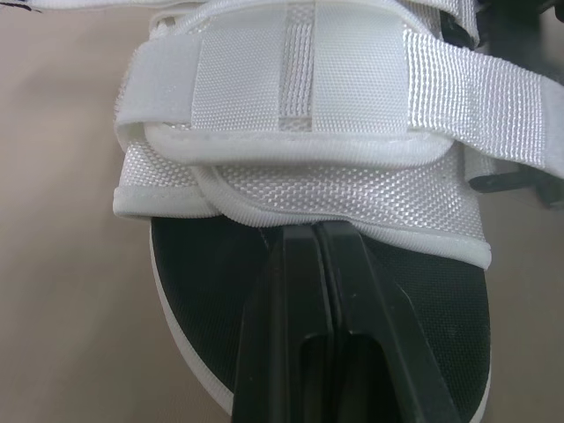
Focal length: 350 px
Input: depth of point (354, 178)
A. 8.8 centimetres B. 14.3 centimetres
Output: A
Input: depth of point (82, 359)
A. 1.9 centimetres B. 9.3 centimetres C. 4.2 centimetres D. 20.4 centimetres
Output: B
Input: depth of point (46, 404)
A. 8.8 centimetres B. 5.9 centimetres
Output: A
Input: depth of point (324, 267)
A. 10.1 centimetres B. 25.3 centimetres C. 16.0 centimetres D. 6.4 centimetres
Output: D
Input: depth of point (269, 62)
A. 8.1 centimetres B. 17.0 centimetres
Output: A
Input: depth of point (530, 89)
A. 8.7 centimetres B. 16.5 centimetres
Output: A
